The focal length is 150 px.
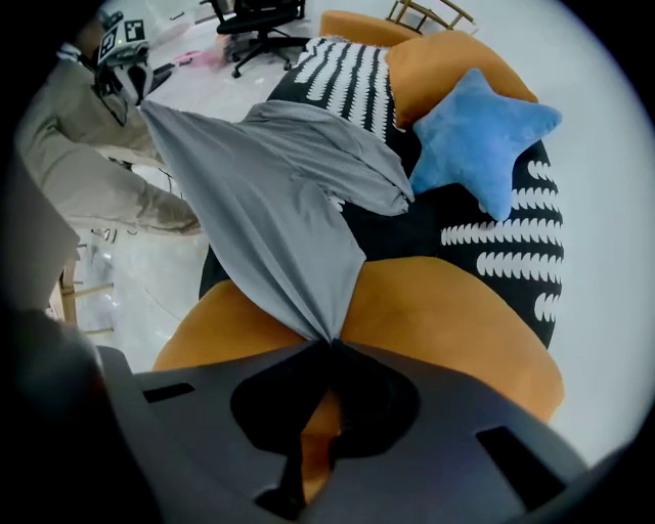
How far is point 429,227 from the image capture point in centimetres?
34.6

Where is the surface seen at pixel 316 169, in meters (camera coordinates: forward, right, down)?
(0.282, -0.023, -0.187)

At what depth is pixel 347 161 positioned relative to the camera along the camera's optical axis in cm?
29.3

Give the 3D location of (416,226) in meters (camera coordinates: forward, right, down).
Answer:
(0.339, 0.211, -0.087)

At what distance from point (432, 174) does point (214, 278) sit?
56.3 centimetres

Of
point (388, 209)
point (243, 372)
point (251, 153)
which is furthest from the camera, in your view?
point (388, 209)

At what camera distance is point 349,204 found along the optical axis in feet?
0.988

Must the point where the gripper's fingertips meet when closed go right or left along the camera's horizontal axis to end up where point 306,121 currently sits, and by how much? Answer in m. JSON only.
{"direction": "left", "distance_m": 0.043}

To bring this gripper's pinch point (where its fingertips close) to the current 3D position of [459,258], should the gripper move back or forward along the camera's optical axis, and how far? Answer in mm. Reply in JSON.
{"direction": "forward", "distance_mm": 189}

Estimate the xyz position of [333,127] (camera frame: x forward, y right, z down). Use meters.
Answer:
(0.283, 0.011, -0.305)

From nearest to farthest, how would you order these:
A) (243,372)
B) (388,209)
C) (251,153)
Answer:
(243,372) < (251,153) < (388,209)

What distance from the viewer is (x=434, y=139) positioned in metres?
0.257

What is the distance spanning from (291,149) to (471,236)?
0.439 meters

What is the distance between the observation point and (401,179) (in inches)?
13.17

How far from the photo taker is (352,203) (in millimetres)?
302

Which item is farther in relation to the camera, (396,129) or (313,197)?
(396,129)

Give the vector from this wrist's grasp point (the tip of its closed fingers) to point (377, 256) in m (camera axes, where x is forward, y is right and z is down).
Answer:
(0.200, 0.106, -0.066)

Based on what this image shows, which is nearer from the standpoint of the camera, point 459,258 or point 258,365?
point 258,365

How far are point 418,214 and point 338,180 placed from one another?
0.216m

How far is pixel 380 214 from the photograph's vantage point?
315 millimetres

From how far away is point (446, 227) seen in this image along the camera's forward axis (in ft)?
1.103

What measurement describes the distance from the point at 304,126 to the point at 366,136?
0.145 metres

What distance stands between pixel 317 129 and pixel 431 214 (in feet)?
1.131

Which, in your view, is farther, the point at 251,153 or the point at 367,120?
the point at 367,120

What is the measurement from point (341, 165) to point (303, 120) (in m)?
0.155

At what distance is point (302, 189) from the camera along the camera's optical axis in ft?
0.831

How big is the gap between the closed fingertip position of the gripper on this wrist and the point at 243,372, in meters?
0.063
